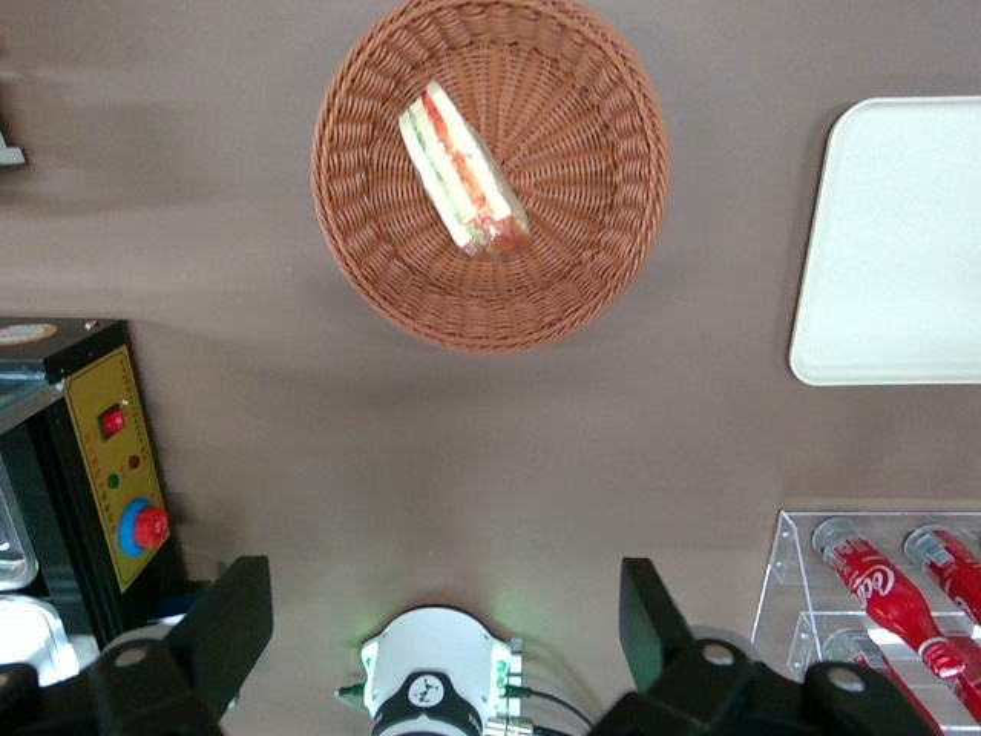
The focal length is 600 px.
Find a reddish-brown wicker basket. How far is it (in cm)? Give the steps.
Position in the image: (560, 100)
Edge pixels: (313, 176), (667, 176)
Size in pixels = 667 - 313 = 354 px
Real size: about 29.0 cm
Distance = focal length * real size / size in pixels = 600 * 29.0 / 354 = 49.2 cm
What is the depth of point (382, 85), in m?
0.488
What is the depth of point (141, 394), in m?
0.623
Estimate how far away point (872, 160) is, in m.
0.528
